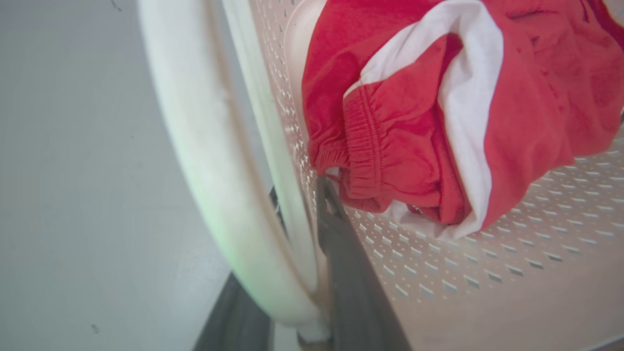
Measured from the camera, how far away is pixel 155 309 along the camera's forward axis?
1.011ft

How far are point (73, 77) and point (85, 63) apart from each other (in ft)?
0.079

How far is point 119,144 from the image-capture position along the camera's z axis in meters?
0.292

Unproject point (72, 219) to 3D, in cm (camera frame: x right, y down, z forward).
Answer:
(-30.9, 5.8, 29.7)

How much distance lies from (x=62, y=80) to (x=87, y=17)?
0.268ft

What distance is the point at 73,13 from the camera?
0.258 m

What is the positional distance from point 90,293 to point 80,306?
0.077ft

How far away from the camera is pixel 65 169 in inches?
11.54

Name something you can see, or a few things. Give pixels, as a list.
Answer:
- white handle [203,145]

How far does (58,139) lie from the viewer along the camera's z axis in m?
0.286

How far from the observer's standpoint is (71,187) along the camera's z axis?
0.296 m

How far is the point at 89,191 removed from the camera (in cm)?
29.8

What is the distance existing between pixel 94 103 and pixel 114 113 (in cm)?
2.8

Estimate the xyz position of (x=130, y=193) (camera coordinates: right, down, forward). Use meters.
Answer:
(-0.228, 0.023, 0.297)

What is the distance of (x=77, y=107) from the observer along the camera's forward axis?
0.280 meters
